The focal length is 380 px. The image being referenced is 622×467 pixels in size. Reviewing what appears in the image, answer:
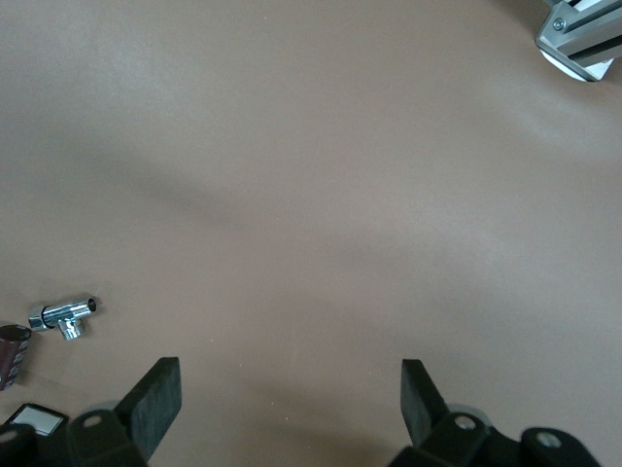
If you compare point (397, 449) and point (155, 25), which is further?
point (397, 449)

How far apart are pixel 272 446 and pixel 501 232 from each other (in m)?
0.361

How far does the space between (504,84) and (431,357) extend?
0.307 m

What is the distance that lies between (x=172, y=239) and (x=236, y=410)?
208 mm

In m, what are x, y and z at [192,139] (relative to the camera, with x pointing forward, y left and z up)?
(0.372, 0.120, 0.097)

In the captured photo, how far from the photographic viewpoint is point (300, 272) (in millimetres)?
406

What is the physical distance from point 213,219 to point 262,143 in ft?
0.304

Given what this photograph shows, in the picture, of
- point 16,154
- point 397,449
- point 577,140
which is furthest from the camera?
point 397,449

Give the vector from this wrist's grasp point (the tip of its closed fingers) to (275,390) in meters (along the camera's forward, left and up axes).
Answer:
(0.265, 0.034, -0.112)

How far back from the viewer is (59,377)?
1.338ft

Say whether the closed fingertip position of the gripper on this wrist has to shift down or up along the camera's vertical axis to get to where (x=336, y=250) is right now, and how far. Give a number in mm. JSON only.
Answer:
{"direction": "up", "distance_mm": 49}

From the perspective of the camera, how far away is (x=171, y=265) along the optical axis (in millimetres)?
394

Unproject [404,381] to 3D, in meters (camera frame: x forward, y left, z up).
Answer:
(0.145, -0.035, -0.056)

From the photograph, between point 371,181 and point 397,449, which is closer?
point 371,181

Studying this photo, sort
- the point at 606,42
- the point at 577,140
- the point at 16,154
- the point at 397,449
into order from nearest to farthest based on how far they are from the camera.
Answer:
the point at 606,42 < the point at 16,154 < the point at 577,140 < the point at 397,449

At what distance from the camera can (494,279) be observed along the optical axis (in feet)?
1.389

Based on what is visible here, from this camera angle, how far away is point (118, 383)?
0.414m

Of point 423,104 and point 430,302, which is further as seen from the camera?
point 430,302

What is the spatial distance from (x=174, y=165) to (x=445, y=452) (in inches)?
13.96

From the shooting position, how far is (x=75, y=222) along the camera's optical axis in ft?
1.243

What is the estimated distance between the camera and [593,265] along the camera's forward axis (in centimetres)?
42.9

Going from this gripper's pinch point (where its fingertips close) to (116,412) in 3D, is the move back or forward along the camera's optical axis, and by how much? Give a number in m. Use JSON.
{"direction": "back", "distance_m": 0.049}

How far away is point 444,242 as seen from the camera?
411 mm

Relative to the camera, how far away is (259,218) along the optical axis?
0.391m

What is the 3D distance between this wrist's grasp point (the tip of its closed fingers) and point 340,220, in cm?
25.0

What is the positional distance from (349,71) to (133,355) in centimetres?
37.6

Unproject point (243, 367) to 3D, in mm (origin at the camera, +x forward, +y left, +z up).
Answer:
(421, 79, -145)
